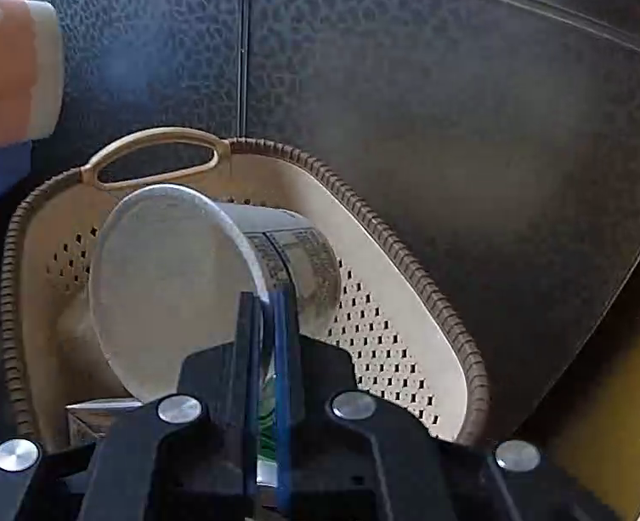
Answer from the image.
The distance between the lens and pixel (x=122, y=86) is 54 cm.
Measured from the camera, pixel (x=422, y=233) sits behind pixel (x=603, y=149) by 13 cm.
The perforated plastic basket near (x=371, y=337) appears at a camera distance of 36 cm.
